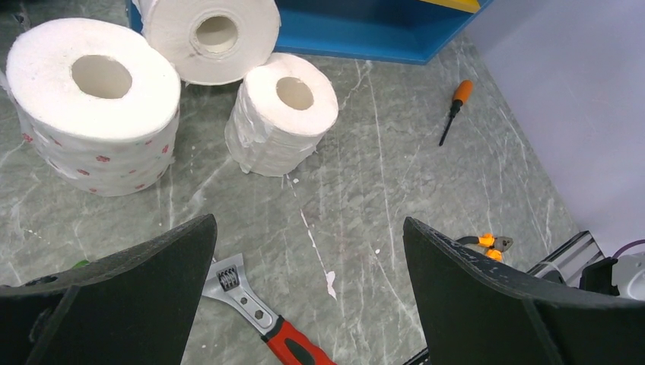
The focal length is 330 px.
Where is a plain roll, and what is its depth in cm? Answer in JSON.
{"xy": [281, 109], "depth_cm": 32.3}
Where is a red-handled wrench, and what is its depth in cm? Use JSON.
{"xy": [258, 312], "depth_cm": 33.5}
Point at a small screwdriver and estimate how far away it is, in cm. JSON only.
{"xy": [455, 106], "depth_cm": 62.9}
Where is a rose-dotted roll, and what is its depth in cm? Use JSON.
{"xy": [96, 106], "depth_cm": 23.4}
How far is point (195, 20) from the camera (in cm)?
26.8
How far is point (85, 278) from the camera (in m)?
0.07
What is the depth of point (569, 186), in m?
0.70
